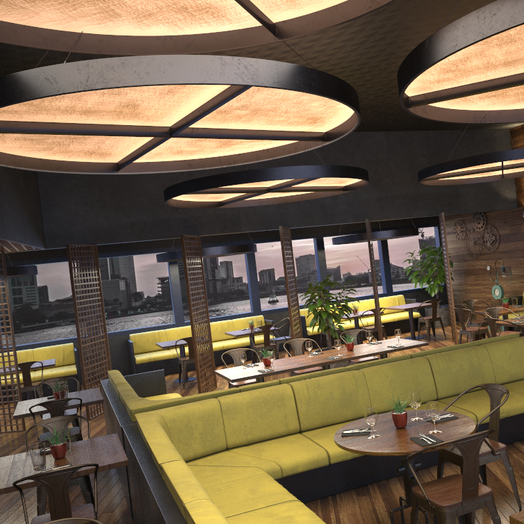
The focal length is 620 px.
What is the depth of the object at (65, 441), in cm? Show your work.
Opposite edges: (68, 427), (66, 451)
Real size ≈ 18.7 cm
Size in the image = √((68 − 66)² + (451 − 427)²) = 24 px
Depth = focal length × real size / size in the image = 620 × 18.7 / 24 = 483.1 cm
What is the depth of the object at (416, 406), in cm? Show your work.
Opposite edges: (414, 391), (416, 420)
Real size ≈ 22.1 cm
Size in the image = √((416 − 414)² + (420 − 391)²) = 29 px
Depth = focal length × real size / size in the image = 620 × 22.1 / 29 = 472.5 cm
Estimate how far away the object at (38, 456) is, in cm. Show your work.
Opposite edges: (35, 442), (40, 470)
Real size ≈ 20.3 cm
Size in the image = √((40 − 35)² + (470 − 442)²) = 28 px
Depth = focal length × real size / size in the image = 620 × 20.3 / 28 = 449.5 cm
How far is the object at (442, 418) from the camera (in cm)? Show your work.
Opposite edges: (426, 421), (455, 415)
Real size ≈ 21.8 cm
Size in the image = √((455 − 426)² + (421 − 415)²) = 30 px
Depth = focal length × real size / size in the image = 620 × 21.8 / 30 = 450.5 cm
